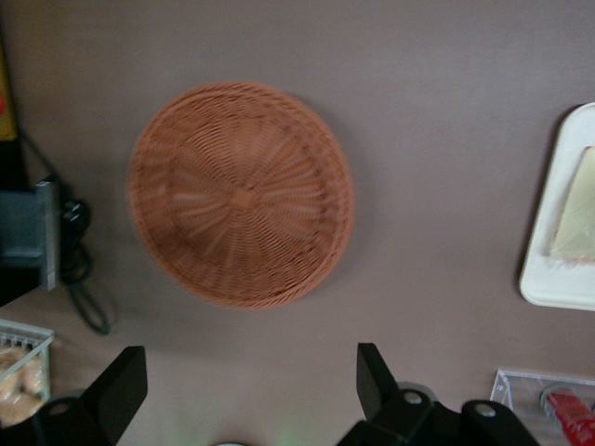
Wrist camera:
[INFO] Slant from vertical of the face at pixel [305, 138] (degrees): 30
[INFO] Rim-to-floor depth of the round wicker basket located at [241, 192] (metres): 0.046
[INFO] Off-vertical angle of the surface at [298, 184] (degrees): 88
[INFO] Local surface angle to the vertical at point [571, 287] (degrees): 89
